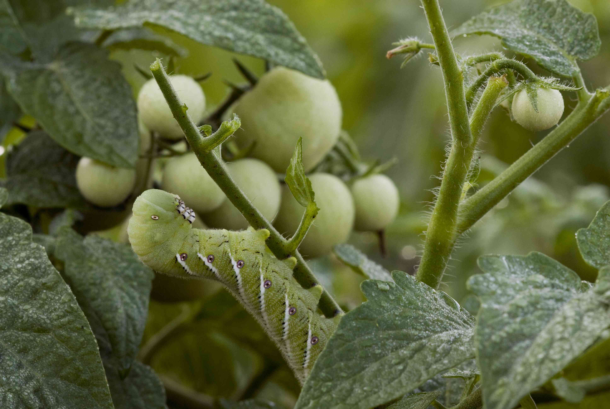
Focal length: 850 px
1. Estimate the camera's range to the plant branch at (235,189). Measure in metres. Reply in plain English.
That's 0.183 metres.
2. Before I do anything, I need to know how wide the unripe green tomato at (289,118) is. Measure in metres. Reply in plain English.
0.033 metres wide.
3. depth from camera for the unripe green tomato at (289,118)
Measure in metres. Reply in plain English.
Around 0.274 metres.
